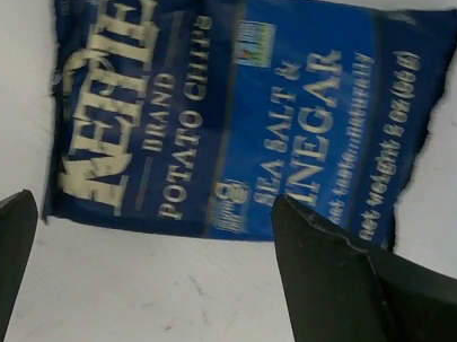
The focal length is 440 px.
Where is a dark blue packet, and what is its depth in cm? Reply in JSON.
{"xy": [210, 102], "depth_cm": 22.5}
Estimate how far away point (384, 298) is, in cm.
7.3
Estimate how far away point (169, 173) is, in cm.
22.8
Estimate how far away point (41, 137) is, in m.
0.26
